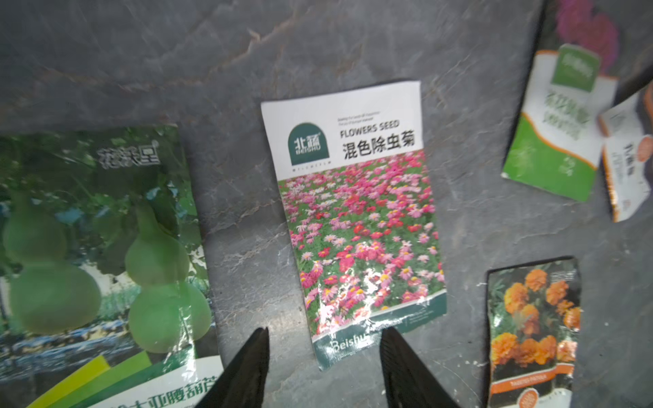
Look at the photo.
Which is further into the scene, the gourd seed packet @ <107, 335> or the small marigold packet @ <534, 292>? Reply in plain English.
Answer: Looking at the gourd seed packet @ <107, 335> and the small marigold packet @ <534, 292>, the one further back is the small marigold packet.
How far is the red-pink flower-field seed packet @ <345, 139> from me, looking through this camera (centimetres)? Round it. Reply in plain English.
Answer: From where the picture was taken, the red-pink flower-field seed packet @ <345, 139> is about 15 cm away.
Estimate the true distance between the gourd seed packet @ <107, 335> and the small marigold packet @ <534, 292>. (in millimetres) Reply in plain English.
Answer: The segment joining the gourd seed packet @ <107, 335> and the small marigold packet @ <534, 292> has a length of 331 mm.
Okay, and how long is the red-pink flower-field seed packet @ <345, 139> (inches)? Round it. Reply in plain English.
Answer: The longest visible dimension of the red-pink flower-field seed packet @ <345, 139> is 7 in.
